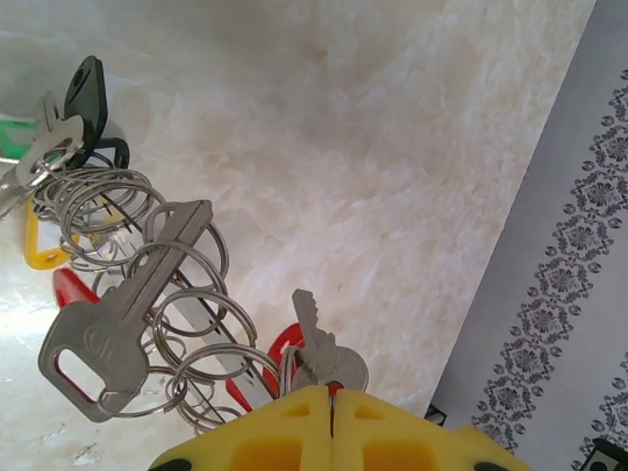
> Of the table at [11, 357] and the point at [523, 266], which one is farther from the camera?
The point at [523, 266]
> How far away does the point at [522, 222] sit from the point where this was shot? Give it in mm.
626 mm
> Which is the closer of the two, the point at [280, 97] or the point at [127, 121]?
The point at [127, 121]
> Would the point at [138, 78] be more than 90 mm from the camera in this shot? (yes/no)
Yes
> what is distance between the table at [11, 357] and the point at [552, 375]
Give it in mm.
599 mm
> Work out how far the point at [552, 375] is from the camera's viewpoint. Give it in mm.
582 mm
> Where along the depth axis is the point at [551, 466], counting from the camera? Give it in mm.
573 mm
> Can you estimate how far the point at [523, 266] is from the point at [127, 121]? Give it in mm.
563 mm
